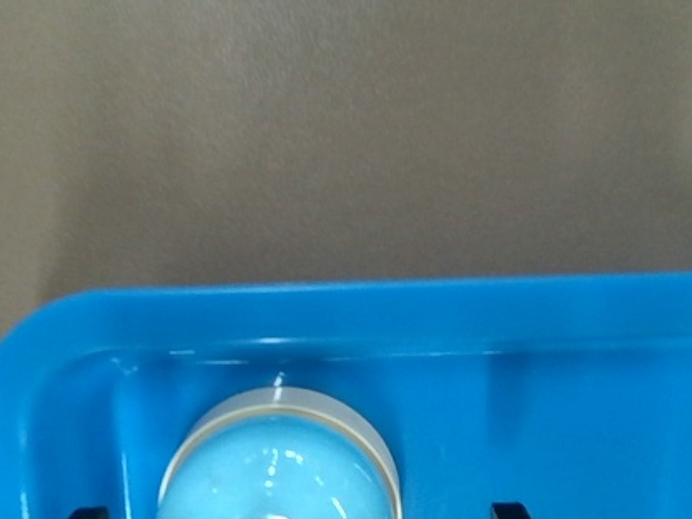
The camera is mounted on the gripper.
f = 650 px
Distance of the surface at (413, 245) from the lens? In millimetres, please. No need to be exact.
It's 169 millimeters away.
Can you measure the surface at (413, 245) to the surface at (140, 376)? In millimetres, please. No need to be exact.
My estimate is 81 millimeters.
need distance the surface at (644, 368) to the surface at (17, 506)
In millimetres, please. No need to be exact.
Straight line: 161 millimeters.
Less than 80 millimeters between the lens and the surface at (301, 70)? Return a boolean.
False
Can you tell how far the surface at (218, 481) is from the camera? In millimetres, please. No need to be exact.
It's about 141 millimeters away.
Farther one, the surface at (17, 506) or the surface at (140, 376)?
The surface at (140, 376), I'd say.
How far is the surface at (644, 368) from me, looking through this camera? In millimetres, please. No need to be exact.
173 millimeters from the camera.
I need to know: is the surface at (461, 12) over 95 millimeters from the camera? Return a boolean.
True
